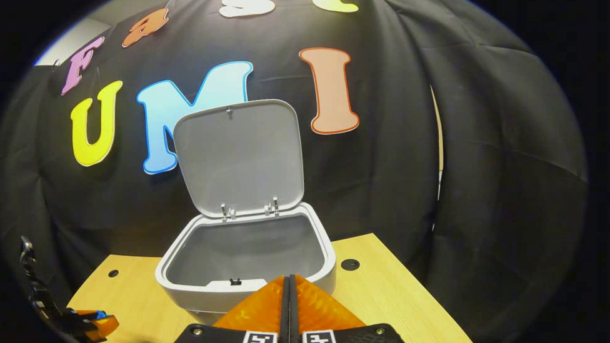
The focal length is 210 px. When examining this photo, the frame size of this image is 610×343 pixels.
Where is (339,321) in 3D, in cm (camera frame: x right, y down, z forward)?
(1.9, 8.1, 6.9)

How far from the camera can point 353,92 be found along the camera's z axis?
532 mm

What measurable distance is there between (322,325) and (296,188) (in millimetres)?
252

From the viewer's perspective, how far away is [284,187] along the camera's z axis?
308 mm

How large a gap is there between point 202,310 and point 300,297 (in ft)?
0.460

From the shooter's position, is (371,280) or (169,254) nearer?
(169,254)

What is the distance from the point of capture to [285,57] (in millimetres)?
468

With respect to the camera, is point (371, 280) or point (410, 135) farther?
point (410, 135)

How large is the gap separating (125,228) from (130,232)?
0.079ft

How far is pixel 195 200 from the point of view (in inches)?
11.36

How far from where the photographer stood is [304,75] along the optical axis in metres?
0.488

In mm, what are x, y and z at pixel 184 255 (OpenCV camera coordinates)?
(-164, 127, 214)

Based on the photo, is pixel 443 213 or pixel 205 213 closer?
pixel 205 213

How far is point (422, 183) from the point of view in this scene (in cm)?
56.0

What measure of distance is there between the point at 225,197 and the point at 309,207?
5.33 inches

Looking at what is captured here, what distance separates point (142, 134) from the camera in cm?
41.7

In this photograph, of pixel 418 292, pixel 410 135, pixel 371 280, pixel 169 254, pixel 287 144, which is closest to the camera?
pixel 169 254

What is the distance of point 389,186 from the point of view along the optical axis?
595 millimetres

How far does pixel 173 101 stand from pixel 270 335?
575mm

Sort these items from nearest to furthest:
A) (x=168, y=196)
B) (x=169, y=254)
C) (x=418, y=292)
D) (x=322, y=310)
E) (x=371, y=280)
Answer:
(x=322, y=310), (x=169, y=254), (x=418, y=292), (x=371, y=280), (x=168, y=196)

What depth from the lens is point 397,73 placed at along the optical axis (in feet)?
1.704

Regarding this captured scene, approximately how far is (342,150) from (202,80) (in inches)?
17.60

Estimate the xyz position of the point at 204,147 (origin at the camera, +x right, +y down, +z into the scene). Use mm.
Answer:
(-144, -43, 264)
